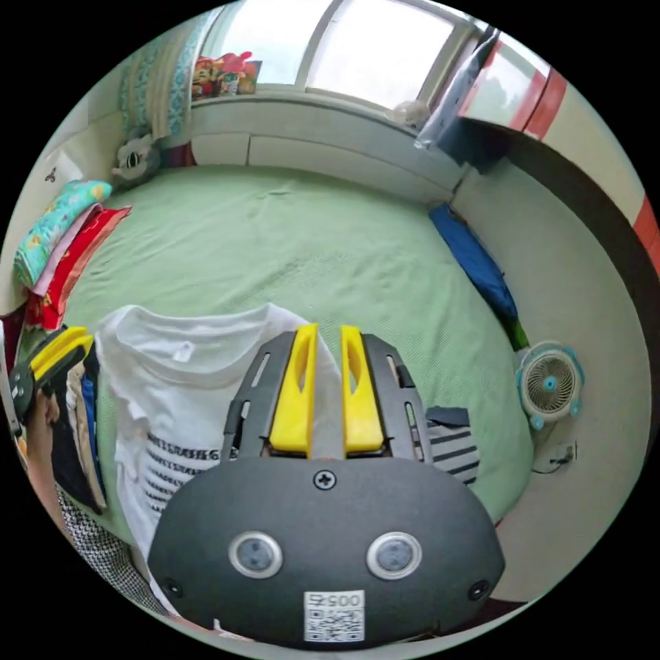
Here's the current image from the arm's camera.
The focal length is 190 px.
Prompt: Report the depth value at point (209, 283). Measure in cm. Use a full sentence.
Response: The range from the camera to point (209, 283) is 40.6cm.

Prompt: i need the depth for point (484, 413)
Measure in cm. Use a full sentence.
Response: The z-distance from the camera to point (484, 413) is 41.3cm.

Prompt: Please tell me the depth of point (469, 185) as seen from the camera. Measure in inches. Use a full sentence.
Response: The z-distance from the camera to point (469, 185) is 33.5in.

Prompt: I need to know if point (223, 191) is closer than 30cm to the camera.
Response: No

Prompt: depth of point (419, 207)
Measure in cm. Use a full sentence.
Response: Point (419, 207) is at a depth of 98.7cm.

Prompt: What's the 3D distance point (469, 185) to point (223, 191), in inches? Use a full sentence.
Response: Taking depth into account, point (469, 185) and point (223, 191) are 56.9in apart.

